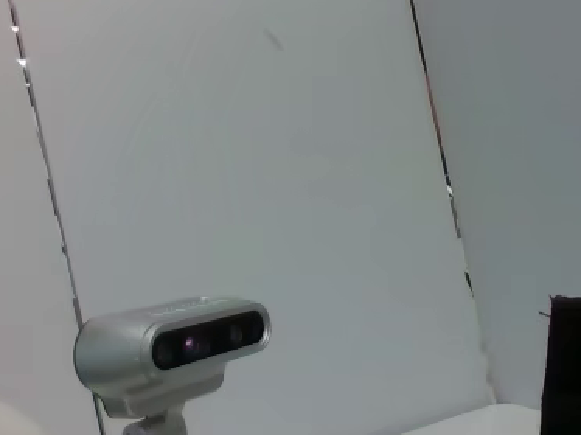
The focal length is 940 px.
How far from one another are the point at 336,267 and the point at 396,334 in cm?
10.6

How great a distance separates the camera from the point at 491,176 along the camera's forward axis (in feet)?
3.241

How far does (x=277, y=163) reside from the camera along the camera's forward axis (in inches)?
39.37

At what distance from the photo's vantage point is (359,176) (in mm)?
1035

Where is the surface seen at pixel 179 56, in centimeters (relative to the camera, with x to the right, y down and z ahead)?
(-11.2, -16.3, 96.5)

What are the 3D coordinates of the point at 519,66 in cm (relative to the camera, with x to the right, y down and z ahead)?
(22.3, -14.8, 89.9)

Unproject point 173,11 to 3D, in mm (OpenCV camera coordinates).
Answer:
(-118, -208, 964)

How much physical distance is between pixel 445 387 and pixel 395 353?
0.251 ft

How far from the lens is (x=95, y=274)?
92.7 centimetres

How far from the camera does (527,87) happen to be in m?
0.897

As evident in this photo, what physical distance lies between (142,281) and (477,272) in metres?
0.376

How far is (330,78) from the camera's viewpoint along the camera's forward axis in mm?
1026

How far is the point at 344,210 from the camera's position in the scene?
102.7 centimetres

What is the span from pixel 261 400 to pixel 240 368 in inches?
1.61

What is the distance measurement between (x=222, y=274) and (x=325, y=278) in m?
0.115

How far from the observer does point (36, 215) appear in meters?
0.907

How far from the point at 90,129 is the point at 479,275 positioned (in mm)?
451

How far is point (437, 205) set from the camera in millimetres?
1070
